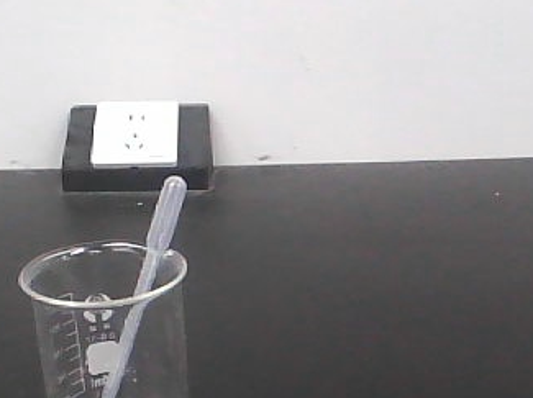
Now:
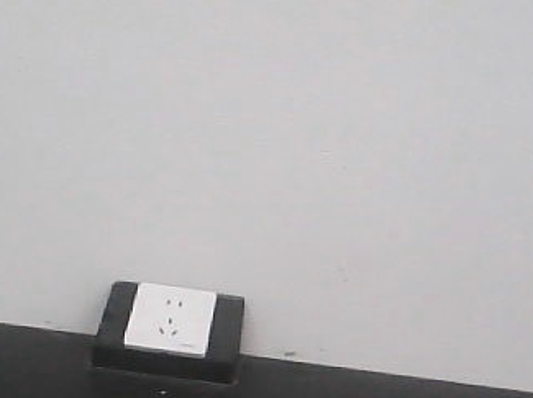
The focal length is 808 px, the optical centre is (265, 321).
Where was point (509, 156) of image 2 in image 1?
out of view
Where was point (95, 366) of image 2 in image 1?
[67, 191]
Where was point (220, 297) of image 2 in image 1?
[183, 106]
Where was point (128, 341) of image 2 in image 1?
[96, 161]
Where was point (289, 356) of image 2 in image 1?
[263, 160]
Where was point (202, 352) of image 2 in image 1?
[173, 161]
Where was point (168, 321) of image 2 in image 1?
[133, 136]
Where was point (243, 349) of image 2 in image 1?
[216, 160]
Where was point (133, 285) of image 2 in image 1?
[92, 107]
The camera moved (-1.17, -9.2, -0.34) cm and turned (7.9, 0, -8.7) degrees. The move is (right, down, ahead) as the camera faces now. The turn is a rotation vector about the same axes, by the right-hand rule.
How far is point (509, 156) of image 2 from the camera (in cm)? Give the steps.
Same point in image 1: out of view, so can't triangulate
Estimated depth ≈ 82.7 cm
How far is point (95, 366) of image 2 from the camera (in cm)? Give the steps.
Same point in image 1: (67, 191)
Lens distortion: small
Corrected for the turn = (67, 191) rotated by (-7.9, 0, 8.7) degrees = (83, 275)
Parallax in y = 275 - 366 = -91 px
Pixels from centre = 275 - 321 = -46 px
Depth = (focal length * move down - pixels from centre * move ahead) / parallax = (808 * (-9.2) - (-46) * (-0.34)) / (-91) = (-7433.6 - 15.64) / (-91) = -7449.24 / (-91) = 81.9 cm
